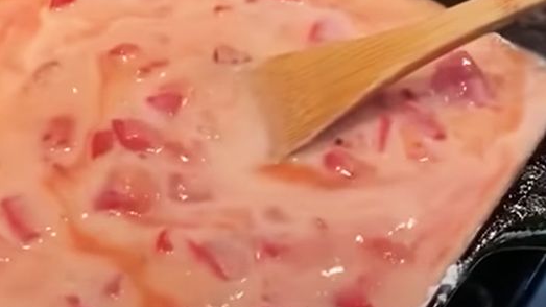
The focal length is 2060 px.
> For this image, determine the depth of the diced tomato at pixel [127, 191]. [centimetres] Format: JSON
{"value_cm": 68.7}
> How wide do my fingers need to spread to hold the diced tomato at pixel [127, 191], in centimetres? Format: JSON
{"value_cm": 1.6}
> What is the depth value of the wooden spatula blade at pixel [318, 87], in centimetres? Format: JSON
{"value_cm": 69.8}
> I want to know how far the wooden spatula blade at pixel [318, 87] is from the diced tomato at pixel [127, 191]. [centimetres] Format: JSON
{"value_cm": 7.4}
